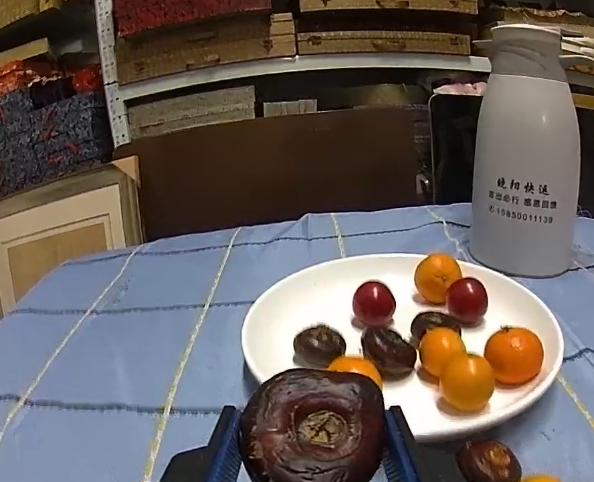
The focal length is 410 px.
From where this photo was taken, how far away is the spot at pixel (187, 319) (centimetres)? A rough figure will do. Digits only.

41

From the camera's point of view, is the jug or the spot at pixel (426, 8) farther away? Answer "missing" if you can't see it.

spot at pixel (426, 8)

Give the depth of the spot at pixel (138, 142) relative to the camera. Answer in centimetres. A rough figure will do. Digits only.

115

Please report the distance between the lens and the plate located at (269, 304). Answer in centimetres. A rough figure will do. Digits only. Answer "missing" if you can't see it.

36

